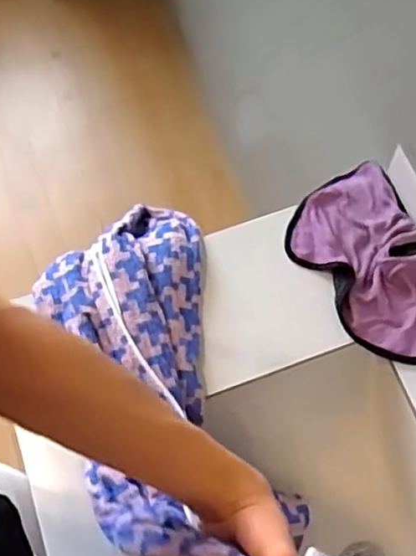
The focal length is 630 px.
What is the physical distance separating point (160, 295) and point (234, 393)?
0.427ft

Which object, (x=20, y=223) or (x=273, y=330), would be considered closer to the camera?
(x=273, y=330)

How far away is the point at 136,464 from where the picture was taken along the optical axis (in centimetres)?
46.9

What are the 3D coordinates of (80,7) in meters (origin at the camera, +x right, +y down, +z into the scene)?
(-0.397, -0.847, 2.083)

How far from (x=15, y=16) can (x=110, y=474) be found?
75.35 inches

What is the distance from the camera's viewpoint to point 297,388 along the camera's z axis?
2.238 ft

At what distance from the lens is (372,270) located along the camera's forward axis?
0.682 metres

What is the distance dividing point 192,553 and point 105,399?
5.07 inches

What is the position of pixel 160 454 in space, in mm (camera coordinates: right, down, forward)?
(-36, 131, 464)

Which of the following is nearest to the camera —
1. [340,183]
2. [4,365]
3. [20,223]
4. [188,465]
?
[4,365]

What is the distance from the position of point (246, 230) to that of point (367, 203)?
0.144m

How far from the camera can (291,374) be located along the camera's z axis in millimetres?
672

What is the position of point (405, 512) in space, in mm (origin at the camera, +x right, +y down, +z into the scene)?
(238, 283, 730)

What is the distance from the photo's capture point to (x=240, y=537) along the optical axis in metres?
0.455

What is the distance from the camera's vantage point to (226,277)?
0.720 meters

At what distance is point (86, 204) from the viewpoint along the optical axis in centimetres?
201.9

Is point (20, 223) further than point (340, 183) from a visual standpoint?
Yes

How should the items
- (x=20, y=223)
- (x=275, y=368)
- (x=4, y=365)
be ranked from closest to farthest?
1. (x=4, y=365)
2. (x=275, y=368)
3. (x=20, y=223)

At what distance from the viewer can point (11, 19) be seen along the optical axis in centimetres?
210.1

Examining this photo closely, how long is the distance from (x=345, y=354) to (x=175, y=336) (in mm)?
185

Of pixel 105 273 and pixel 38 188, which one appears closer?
pixel 105 273

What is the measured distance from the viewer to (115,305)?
658 mm

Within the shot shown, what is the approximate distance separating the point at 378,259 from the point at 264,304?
0.441 ft
